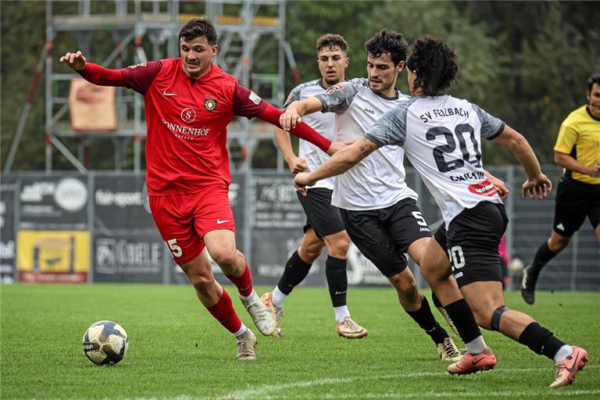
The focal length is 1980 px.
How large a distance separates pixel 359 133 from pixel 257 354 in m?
2.03

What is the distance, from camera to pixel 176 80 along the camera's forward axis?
15.7 meters

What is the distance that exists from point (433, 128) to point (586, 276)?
2896 cm

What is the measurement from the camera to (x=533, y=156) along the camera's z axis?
13.5 m

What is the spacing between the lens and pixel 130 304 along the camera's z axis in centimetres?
2923

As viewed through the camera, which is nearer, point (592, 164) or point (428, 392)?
point (428, 392)

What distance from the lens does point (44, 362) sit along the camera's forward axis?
15.4m

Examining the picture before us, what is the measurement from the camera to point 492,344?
18.1 meters

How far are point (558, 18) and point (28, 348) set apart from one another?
167 ft

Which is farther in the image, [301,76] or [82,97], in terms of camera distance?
[301,76]

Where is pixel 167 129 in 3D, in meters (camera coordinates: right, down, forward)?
(-1.04, -0.56, 15.52)

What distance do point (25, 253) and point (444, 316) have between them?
97.0 feet

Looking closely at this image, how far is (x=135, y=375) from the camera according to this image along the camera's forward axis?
1388cm

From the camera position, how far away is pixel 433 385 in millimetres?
12875

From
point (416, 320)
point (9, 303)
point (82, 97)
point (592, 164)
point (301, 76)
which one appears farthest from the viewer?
point (301, 76)

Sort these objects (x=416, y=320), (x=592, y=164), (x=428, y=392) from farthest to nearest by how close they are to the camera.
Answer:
(x=592, y=164) → (x=416, y=320) → (x=428, y=392)

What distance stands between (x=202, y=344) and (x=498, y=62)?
5479 centimetres

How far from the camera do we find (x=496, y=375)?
1392 cm

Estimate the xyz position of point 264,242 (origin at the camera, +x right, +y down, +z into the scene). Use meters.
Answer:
(-0.78, 0.94, 43.47)

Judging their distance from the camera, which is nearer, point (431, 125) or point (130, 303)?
point (431, 125)

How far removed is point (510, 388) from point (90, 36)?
51278 millimetres

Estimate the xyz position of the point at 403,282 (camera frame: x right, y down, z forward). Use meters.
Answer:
(0.82, 0.65, 15.61)

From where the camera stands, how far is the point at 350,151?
1309 centimetres
